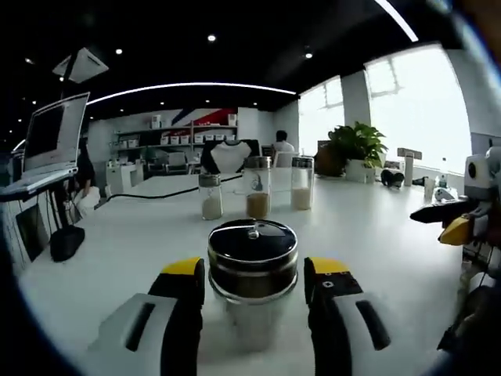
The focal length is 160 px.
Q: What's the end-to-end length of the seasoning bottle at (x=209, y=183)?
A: 8.7 centimetres
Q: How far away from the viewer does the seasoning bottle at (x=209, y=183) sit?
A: 30.0 centimetres
